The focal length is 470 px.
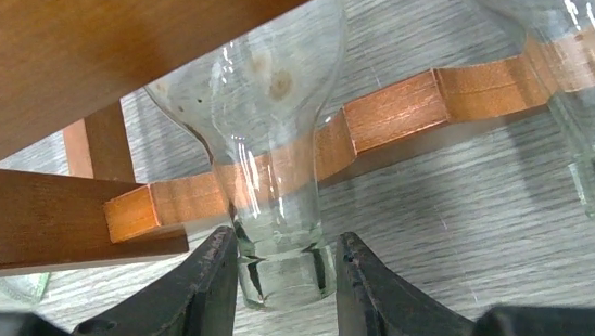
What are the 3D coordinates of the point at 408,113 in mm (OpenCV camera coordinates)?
(28, -14, 121)

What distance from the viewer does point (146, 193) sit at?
0.155m

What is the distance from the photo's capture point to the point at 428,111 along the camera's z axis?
0.392 feet

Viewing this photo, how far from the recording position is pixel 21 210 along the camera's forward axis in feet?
0.437

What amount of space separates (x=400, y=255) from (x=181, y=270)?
81mm

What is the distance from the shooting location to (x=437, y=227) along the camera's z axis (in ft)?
0.510

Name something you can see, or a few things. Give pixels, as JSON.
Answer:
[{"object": "clear wine bottle", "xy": [265, 107]}]

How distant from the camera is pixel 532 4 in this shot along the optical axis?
11.0 centimetres

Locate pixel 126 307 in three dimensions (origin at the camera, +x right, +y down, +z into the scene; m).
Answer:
(-0.032, 0.026, 0.085)

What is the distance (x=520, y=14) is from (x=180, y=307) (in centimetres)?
10.1

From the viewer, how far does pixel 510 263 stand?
14.5 cm

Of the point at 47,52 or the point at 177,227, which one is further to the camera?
the point at 177,227

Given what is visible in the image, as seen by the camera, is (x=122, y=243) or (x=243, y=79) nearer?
(x=243, y=79)

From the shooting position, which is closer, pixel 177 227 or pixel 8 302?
pixel 177 227

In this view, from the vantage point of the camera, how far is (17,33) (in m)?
0.044

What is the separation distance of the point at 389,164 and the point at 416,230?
0.024 metres

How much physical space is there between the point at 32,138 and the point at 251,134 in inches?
2.42

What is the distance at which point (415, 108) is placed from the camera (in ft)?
0.396
